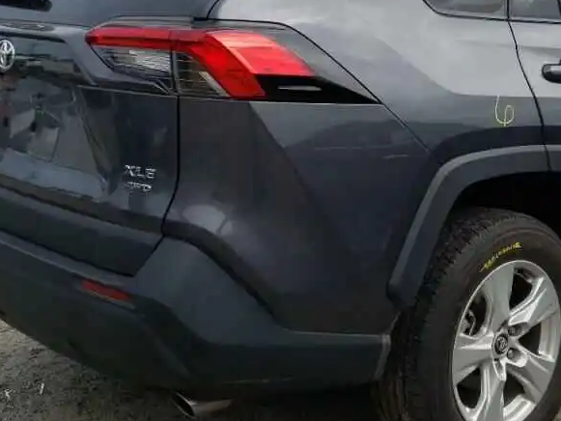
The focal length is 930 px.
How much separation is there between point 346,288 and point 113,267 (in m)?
0.57

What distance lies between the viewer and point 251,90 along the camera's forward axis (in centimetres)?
217

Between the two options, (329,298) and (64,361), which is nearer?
(329,298)

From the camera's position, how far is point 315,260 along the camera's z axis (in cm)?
229

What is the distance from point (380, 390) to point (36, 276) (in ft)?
3.18

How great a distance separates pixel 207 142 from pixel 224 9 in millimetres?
319

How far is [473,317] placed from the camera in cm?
271

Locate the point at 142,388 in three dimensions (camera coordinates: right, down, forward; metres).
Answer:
(-0.35, 0.45, 2.48)

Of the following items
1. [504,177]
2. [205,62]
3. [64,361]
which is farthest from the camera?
[64,361]

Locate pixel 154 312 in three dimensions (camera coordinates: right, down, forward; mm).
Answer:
(-288, 235, 2241)

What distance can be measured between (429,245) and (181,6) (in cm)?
88

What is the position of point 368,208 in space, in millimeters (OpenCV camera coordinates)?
(221, -6, 2341)

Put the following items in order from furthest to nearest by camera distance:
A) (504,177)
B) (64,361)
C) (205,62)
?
(64,361)
(504,177)
(205,62)

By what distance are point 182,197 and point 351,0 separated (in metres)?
0.66

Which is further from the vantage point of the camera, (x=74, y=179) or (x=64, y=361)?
(x=64, y=361)

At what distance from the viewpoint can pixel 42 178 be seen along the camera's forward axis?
8.53 feet

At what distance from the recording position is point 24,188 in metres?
2.66

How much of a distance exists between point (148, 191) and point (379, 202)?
0.57 metres

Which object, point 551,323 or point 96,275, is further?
point 551,323

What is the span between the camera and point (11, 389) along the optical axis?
11.7ft

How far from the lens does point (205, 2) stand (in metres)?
2.24

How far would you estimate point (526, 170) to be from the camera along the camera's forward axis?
2647mm

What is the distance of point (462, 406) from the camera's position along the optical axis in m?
2.66
